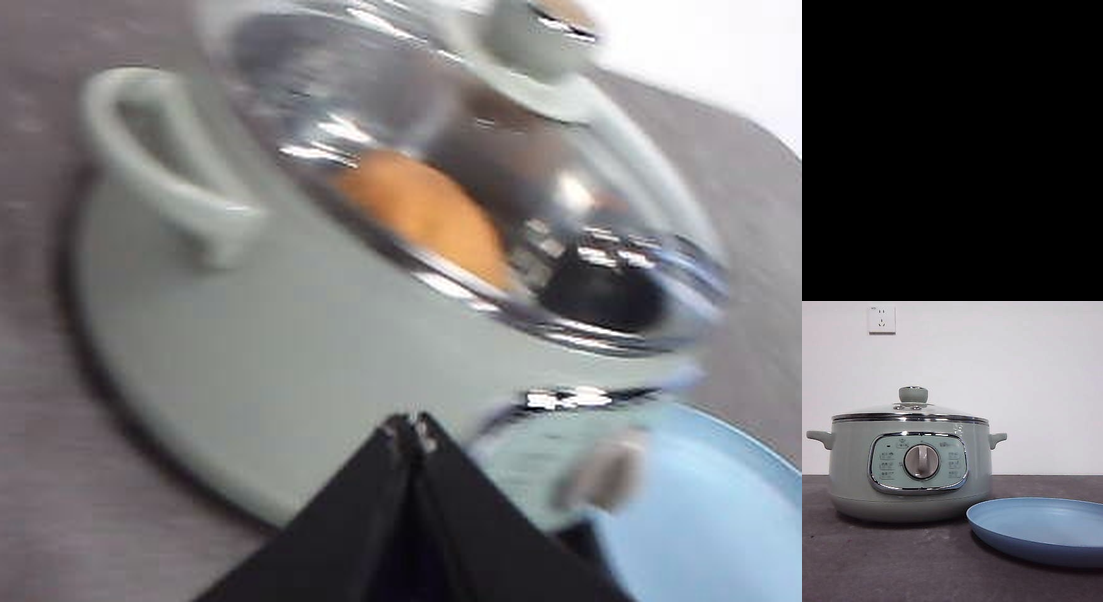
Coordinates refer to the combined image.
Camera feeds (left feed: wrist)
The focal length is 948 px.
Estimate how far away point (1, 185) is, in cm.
43.0
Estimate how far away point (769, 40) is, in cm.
110.9
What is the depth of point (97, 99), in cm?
28.7
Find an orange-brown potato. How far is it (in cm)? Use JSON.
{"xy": [425, 212], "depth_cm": 37.2}
